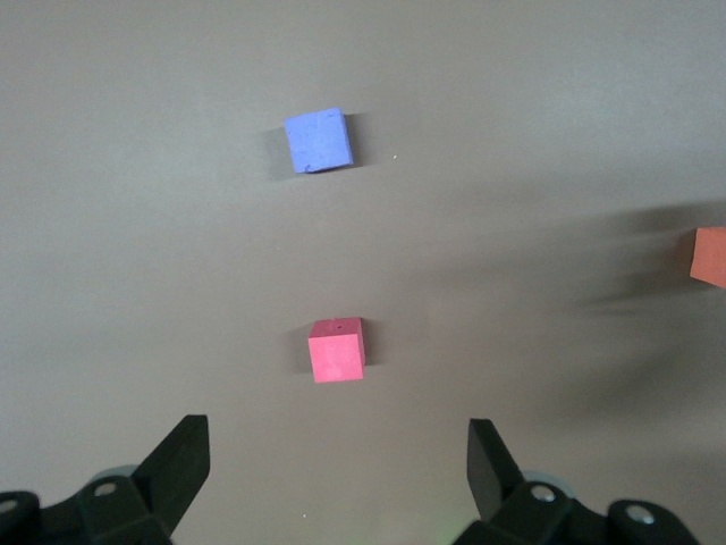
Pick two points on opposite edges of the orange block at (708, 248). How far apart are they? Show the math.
Actual size ≈ 6.5 cm
Edge pixels: (708, 227), (708, 282)
Size in pixels = 282 − 227 = 55 px
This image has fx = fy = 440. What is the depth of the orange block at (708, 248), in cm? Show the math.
Distance = focal length × actual size / size in pixels = 440 × 6.5 / 55 = 52.0 cm
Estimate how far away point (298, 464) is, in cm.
63.5
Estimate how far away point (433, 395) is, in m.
0.602
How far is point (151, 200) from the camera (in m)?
0.550
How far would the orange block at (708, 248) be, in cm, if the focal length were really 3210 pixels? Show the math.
Distance = focal length × actual size / size in pixels = 3210 × 6.5 / 55 = 379.4 cm
